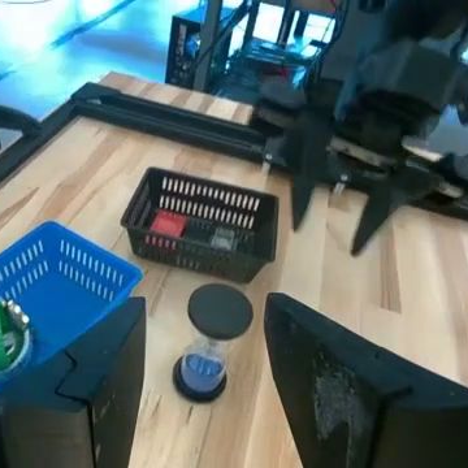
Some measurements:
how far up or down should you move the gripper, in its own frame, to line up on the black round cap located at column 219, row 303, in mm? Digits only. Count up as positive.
-90

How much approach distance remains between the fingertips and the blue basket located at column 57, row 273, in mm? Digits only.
288

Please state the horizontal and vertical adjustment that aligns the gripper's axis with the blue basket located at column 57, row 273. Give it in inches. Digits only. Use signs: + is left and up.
+4.9, -4.8

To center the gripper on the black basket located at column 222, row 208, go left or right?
right

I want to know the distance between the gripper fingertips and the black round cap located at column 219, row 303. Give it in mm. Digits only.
192

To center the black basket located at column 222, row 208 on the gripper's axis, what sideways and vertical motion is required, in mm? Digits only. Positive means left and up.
-49, -82

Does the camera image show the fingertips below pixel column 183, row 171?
yes

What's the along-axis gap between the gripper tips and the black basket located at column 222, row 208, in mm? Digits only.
385

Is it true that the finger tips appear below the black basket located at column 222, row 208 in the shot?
yes

